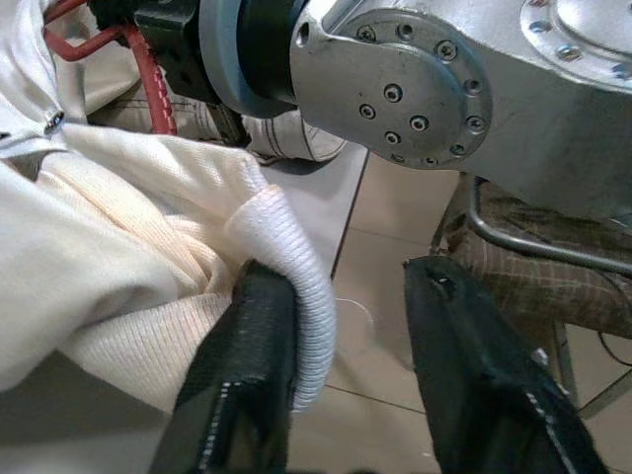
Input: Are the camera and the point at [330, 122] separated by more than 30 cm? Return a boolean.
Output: false
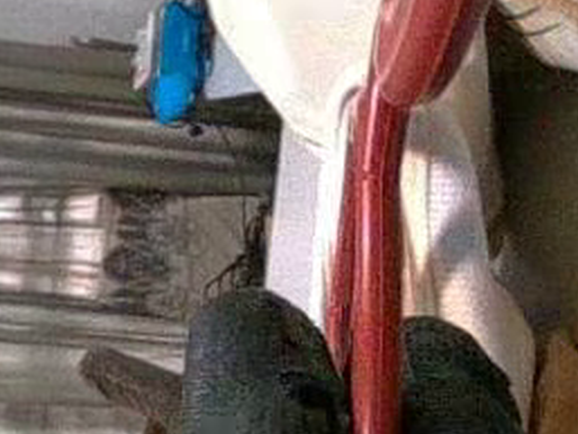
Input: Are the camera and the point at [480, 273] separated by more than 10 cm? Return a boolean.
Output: true
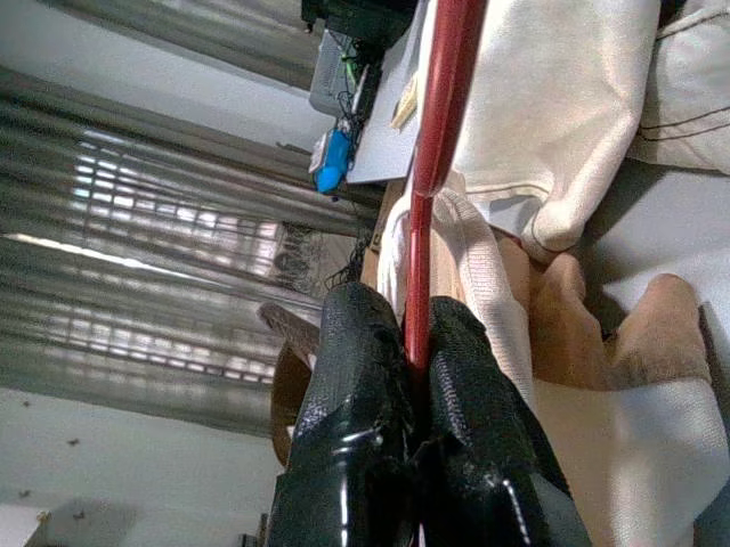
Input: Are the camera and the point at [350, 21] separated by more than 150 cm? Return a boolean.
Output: false
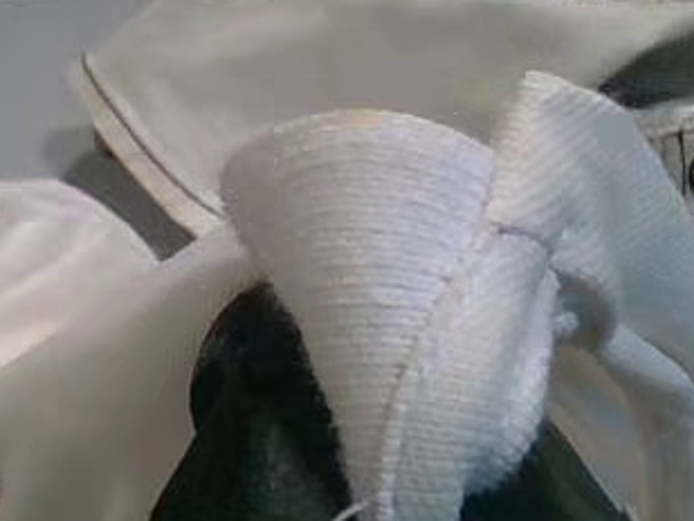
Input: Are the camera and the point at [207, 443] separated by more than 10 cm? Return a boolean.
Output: false
